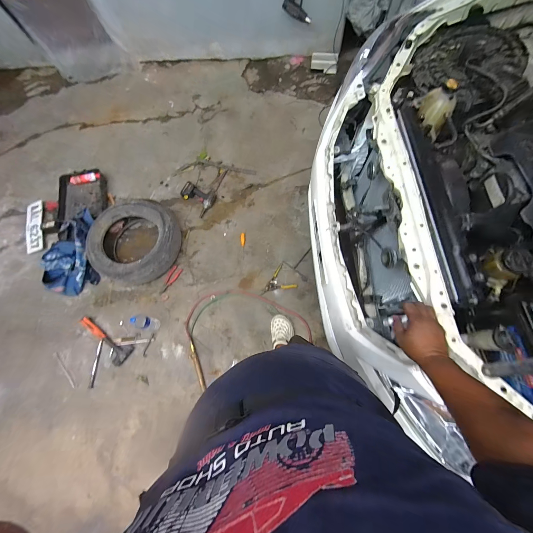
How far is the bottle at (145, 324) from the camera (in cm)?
135.2
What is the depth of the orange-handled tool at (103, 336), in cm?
141.1
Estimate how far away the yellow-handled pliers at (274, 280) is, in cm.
148.3
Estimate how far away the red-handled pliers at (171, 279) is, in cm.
153.2
